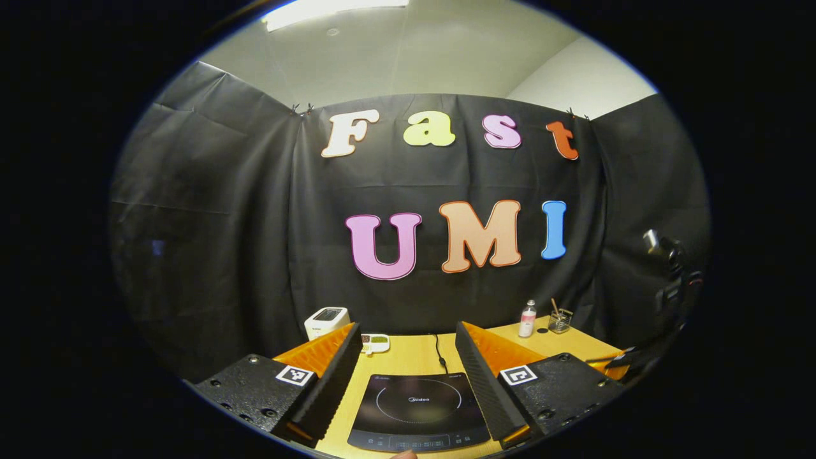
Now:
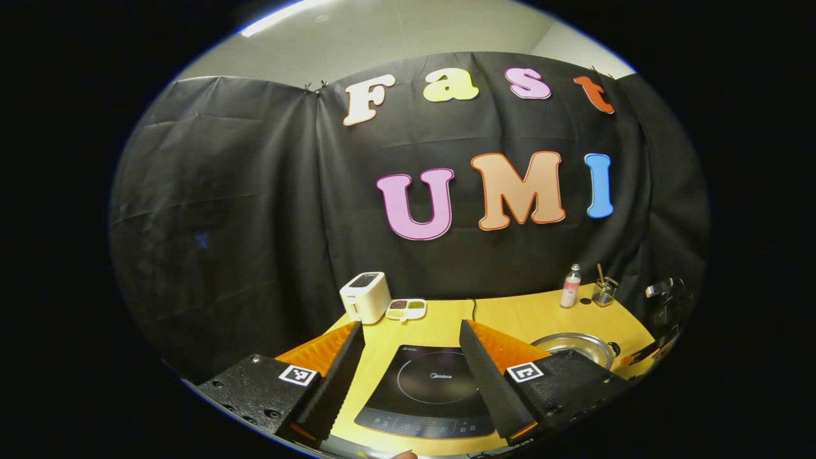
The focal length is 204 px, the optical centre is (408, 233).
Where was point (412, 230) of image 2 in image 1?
[376, 270]
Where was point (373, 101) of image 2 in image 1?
[355, 135]
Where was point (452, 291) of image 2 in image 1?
[413, 327]
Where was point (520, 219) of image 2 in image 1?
[479, 263]
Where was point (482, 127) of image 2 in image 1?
[453, 175]
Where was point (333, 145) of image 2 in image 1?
[306, 175]
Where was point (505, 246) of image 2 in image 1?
[464, 286]
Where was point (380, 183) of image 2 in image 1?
[349, 222]
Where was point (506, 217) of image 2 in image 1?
[467, 261]
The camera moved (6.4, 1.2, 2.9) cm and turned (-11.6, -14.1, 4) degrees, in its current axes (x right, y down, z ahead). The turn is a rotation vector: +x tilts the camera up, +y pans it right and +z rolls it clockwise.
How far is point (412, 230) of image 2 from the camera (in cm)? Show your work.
Same point in image 1: (376, 270)
Lens distortion: small
With the camera's turn undone = (376, 270) rotated by (11.6, 14.1, -4) degrees = (428, 228)
Disparity in x = 428 − 412 = 16 px
Pixels from centre = 428 − 408 = 20 px
Depth = (focal length × move right − pixels from centre × move ahead) / disparity = (204 × 6.4 − 20 × 2.9) / 16 = (1305.6 − 58) / 16 = 1247.6 / 16 = 78.0 cm
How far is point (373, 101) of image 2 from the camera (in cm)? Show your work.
Same point in image 1: (355, 135)
Lens distortion: too large to triangulate
Estimated depth ≈ 74.0 cm
